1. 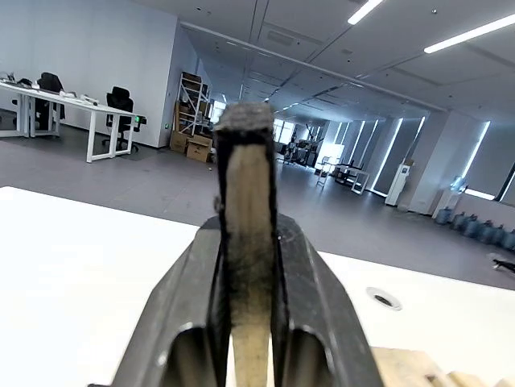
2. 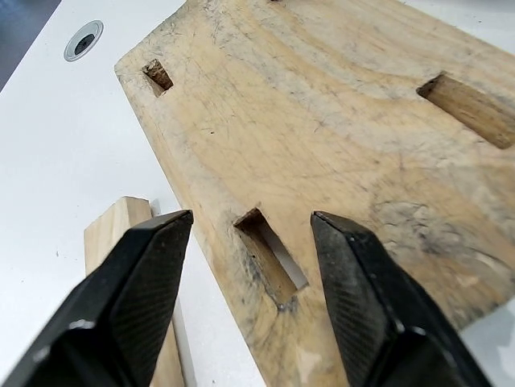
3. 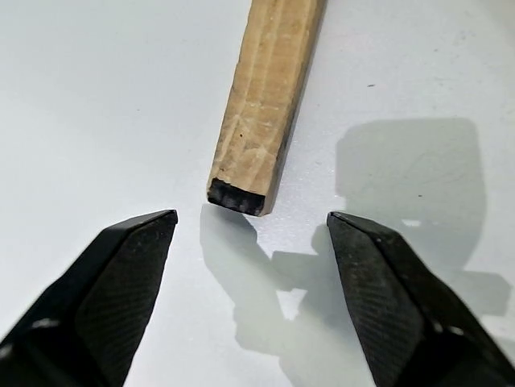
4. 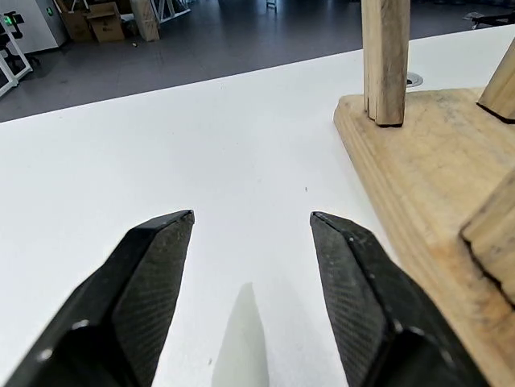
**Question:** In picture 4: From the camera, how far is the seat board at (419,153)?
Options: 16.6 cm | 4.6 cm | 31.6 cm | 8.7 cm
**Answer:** 16.6 cm

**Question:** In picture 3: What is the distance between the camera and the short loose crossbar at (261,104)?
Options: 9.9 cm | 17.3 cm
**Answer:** 9.9 cm

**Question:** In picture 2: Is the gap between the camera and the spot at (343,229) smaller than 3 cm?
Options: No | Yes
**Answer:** No

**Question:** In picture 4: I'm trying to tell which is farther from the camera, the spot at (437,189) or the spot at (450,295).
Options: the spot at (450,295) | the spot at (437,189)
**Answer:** the spot at (437,189)

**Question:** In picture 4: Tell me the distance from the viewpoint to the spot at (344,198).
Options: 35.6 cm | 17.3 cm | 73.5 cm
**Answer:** 17.3 cm

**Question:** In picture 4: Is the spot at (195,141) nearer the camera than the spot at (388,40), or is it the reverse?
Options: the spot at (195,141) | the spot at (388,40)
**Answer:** the spot at (388,40)

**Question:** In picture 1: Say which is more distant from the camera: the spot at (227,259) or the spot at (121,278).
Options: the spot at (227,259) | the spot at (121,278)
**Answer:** the spot at (121,278)

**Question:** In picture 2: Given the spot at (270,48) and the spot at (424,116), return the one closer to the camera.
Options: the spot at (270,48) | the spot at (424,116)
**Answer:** the spot at (424,116)

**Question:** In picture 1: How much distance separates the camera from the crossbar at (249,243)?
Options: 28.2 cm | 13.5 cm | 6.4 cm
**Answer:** 6.4 cm

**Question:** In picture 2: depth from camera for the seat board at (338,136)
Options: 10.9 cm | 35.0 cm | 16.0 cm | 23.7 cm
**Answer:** 10.9 cm

